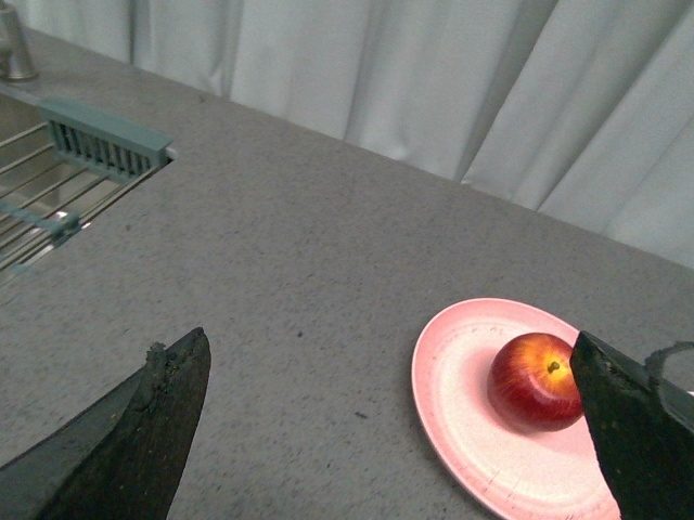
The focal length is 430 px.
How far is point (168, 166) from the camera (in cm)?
56.6
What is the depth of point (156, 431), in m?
0.077
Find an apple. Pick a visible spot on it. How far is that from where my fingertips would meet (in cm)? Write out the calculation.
Where the fingertips would meet: pixel (390, 345), depth ≈ 10.2 cm
Apple: pixel (531, 385), depth ≈ 34.0 cm
Forward = object depth - fingertip depth = 34.0 - 10.2 = 23.8 cm
Right of the fingertips ≈ 13.6 cm
Down from the fingertips ≈ 7.5 cm
Distance = √(forward² + right² + down²) = √(23.8² + 13.6² + 7.5²) = 28.4 cm
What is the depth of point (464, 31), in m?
0.552
